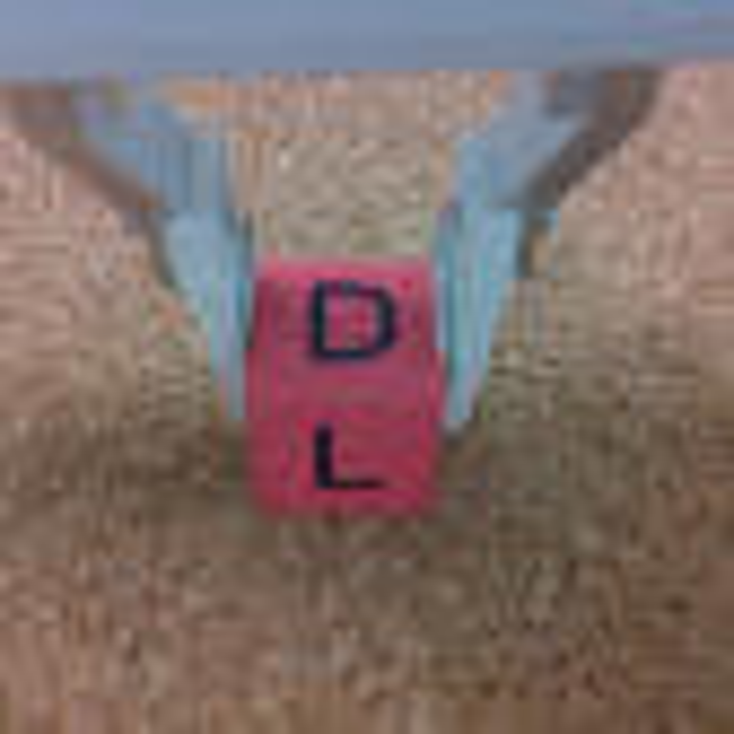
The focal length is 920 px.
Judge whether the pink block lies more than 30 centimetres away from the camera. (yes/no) No.
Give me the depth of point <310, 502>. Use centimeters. 17.7 centimetres.
